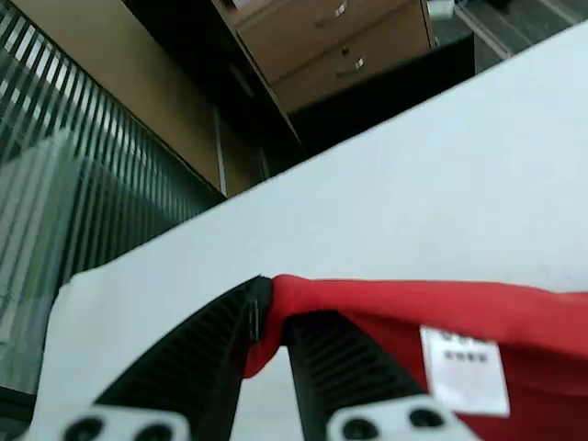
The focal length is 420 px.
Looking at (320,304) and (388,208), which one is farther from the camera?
(388,208)

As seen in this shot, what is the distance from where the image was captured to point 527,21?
1596mm

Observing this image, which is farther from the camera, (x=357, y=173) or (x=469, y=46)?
(x=469, y=46)

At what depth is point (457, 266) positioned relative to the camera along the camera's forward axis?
0.402 metres

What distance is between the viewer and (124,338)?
0.512 metres

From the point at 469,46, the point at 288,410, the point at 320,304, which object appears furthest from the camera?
the point at 469,46

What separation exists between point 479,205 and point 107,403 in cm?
41.8

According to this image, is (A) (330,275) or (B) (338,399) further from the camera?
(A) (330,275)

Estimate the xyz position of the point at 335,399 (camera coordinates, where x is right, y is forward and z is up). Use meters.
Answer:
(0.010, 0.083, -0.036)

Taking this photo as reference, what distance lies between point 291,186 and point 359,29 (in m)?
1.119

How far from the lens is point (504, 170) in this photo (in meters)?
0.433

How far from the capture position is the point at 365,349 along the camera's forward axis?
0.097m

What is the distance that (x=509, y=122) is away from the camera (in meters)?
0.459

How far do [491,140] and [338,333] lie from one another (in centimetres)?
42.7

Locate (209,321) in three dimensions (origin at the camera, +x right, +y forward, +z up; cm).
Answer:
(-1.9, 10.7, -2.7)

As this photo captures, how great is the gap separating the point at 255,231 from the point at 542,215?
0.304m

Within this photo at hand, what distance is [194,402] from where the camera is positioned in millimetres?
81

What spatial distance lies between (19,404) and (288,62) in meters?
1.290

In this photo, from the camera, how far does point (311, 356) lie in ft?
0.315

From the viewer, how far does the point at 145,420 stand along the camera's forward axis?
7.2cm

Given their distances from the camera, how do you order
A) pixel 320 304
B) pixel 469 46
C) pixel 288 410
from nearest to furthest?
pixel 320 304 < pixel 288 410 < pixel 469 46

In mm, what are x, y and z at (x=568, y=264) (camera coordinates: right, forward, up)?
(248, 366, -43)

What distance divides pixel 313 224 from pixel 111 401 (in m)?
0.414
